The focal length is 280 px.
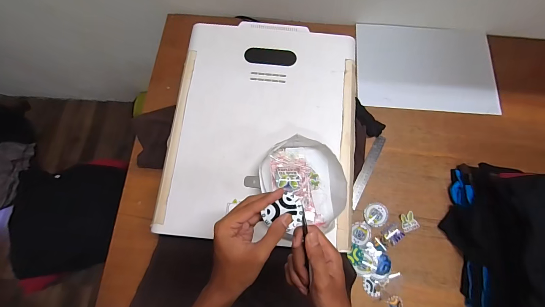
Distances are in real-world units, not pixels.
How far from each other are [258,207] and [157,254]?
15.91 inches

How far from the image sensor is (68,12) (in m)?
1.436

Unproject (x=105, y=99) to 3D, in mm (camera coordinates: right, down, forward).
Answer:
(-1075, -347, 1775)

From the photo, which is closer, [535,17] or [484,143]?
[484,143]

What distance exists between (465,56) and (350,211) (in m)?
0.652

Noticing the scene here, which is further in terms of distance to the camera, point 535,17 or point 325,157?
point 535,17

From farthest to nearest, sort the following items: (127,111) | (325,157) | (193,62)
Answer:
(127,111) → (193,62) → (325,157)

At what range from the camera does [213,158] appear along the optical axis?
594 mm

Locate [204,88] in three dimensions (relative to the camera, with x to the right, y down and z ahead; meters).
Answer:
(-0.156, -0.149, 0.636)

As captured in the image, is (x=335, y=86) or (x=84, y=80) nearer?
(x=335, y=86)

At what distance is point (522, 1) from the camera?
2.890ft

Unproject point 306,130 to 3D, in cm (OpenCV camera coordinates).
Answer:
(7.4, -5.0, 61.0)

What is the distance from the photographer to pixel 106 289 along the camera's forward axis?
2.133 feet

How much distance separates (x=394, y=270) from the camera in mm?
684

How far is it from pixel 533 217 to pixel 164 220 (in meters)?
0.729

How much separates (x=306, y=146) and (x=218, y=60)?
29.7 centimetres

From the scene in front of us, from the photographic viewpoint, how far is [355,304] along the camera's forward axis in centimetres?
65.5

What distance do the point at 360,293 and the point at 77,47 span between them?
5.984 feet

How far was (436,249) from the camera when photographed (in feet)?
2.285

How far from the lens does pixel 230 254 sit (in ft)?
1.129

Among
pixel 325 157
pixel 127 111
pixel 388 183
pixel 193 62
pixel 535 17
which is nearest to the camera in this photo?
pixel 325 157

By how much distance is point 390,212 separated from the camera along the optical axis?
0.722 metres

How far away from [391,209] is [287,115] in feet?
1.239
